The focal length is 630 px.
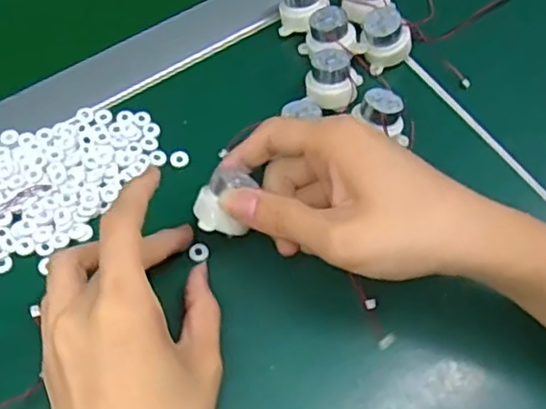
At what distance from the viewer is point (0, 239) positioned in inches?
13.56

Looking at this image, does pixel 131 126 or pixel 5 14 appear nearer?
pixel 131 126

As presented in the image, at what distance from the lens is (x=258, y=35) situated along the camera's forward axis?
427 millimetres

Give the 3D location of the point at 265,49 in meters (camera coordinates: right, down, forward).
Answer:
(-0.005, -0.102, 0.424)

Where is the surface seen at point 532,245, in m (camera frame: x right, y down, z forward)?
(0.119, 0.019, 0.288)

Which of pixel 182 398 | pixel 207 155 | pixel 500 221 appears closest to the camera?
pixel 182 398

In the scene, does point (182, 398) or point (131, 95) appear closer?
point (182, 398)

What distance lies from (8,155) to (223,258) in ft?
0.465

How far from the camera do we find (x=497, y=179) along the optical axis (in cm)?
39.6

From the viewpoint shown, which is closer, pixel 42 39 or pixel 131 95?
pixel 131 95

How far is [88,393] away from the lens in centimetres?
25.4

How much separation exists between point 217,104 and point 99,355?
0.199 metres

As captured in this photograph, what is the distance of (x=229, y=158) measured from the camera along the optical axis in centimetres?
33.8

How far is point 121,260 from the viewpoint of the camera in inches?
10.36

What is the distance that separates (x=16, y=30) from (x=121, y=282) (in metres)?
0.810

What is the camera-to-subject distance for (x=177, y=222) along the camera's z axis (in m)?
0.344

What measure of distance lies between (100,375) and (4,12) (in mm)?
823

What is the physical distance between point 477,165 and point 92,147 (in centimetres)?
23.8

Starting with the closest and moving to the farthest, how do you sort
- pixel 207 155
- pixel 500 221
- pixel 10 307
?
1. pixel 500 221
2. pixel 10 307
3. pixel 207 155

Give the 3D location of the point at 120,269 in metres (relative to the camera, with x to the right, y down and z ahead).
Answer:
(-0.063, 0.027, 0.260)

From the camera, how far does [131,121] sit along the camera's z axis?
15.32 inches

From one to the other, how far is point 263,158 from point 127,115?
10.5cm

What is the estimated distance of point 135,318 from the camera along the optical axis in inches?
10.06
